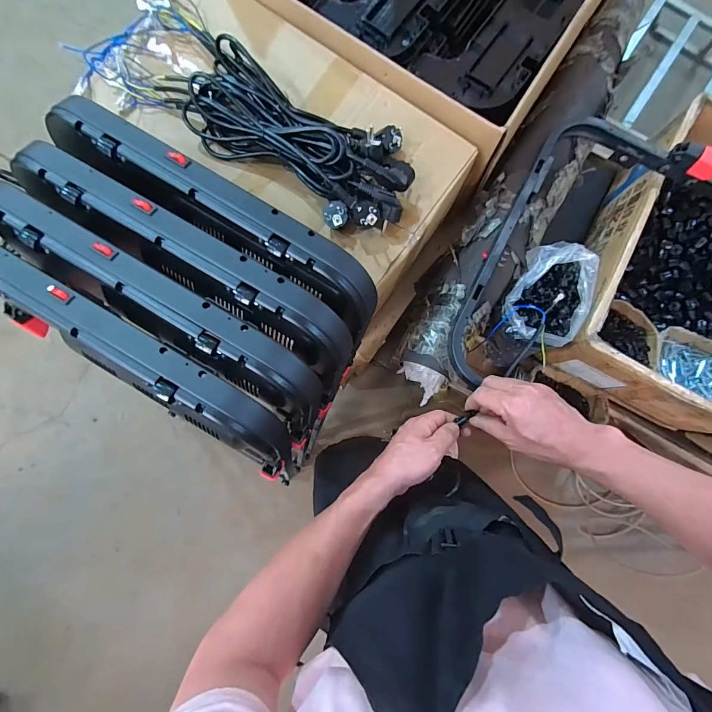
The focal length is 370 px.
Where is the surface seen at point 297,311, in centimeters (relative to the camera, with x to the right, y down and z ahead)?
(-6.6, -5.0, 41.5)

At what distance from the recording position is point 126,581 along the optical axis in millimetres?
1341

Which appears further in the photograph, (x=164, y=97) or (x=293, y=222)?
(x=164, y=97)

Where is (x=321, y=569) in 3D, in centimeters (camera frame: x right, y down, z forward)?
(-3.7, 23.3, 40.3)

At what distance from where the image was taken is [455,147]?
54.7 centimetres

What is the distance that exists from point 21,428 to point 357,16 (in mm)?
1671

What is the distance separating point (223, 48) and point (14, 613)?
6.060ft

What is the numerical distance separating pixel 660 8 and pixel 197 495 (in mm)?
2831

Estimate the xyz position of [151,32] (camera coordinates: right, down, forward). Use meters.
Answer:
(-0.311, -0.491, 0.561)

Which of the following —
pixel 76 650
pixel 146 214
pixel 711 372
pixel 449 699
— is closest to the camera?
pixel 449 699

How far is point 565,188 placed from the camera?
0.63 metres

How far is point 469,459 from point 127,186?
4.186ft

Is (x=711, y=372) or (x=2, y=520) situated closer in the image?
(x=711, y=372)

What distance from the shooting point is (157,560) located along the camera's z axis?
1.36 m

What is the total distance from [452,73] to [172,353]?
62.7cm

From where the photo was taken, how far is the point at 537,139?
63.8 cm

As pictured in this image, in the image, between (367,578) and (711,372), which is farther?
(711,372)

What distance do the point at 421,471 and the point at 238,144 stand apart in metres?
0.53

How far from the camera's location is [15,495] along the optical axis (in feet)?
4.46

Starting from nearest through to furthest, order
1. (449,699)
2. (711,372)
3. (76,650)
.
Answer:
(449,699), (711,372), (76,650)

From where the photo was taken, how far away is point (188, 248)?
16.61 inches

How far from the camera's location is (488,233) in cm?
60.7

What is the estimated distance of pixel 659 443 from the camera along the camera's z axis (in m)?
0.80
